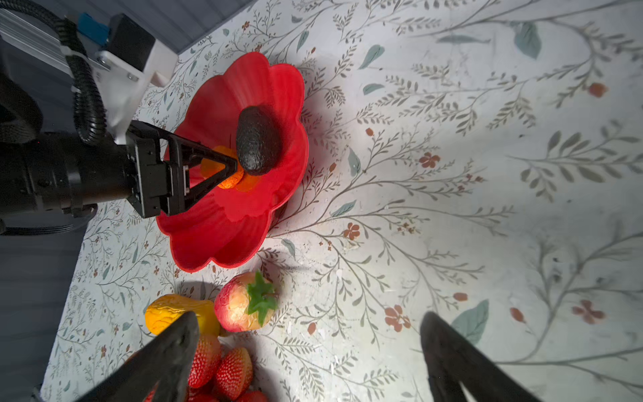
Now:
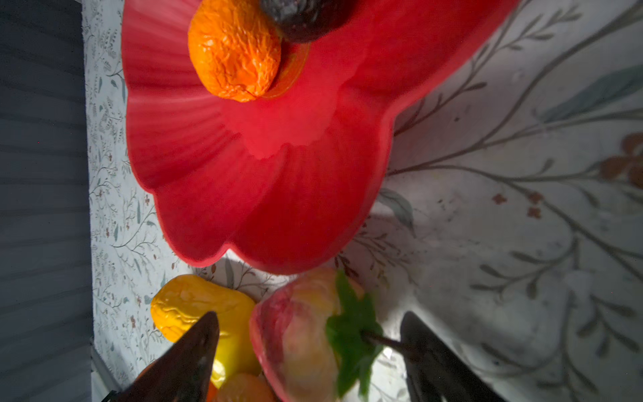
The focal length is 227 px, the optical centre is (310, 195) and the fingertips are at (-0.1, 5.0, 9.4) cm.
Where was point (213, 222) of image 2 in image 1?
[202, 250]
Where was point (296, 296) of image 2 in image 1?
[238, 279]
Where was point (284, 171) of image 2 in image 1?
[244, 227]
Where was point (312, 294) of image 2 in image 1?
[244, 277]
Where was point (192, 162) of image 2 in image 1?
[195, 219]
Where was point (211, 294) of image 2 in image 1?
[190, 301]
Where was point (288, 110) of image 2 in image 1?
[250, 199]
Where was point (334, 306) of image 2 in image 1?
[252, 282]
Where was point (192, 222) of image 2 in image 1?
[190, 252]
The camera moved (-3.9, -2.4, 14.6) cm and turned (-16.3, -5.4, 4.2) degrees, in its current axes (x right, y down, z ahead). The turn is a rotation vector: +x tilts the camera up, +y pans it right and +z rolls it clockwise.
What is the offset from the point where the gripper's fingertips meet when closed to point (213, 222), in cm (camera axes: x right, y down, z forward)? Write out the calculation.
In image 1: (202, 250)
Lens distortion: small, but non-square pixels can throw off triangulation
Depth by eye ~ 14.4 cm
Right of the camera = (x - centre x) * depth / focal length = (213 - 310) * 14.4 / 227 = -6.2 cm
Down from the camera = (y - centre y) * depth / focal length = (222 - 195) * 14.4 / 227 = 1.7 cm
From the fingertips = (right, down, depth) - fingertips = (-6.2, 1.7, 14.4) - (-0.1, 5.0, 9.4) = (-6.1, -3.3, 5.0) cm
Between the fingers? no
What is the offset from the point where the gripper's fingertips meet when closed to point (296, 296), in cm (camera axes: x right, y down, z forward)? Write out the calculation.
In image 1: (238, 279)
Lens distortion: small
Without the rotation = (238, 279) rotated by (16.3, 5.4, -4.2) degrees = (268, 214)
Disparity in y = 214 - 296 = -82 px
Pixels from centre = 214 - 195 = 19 px
Depth = (focal length * move down - pixels from centre * move ahead) / disparity = (227 * (-2.4) - 19 * 14.6) / (-82) = (-544.8 - 277.4) / (-82) = -822.2 / (-82) = 10.0 cm
Right of the camera ~ -0.6 cm
Down from the camera ~ 4.2 cm
From the fingertips = (right, down, depth) - fingertips = (-0.6, 4.2, 10.0) - (-0.1, 5.0, 9.4) = (-0.5, -0.8, 0.6) cm
Between the fingers? maybe
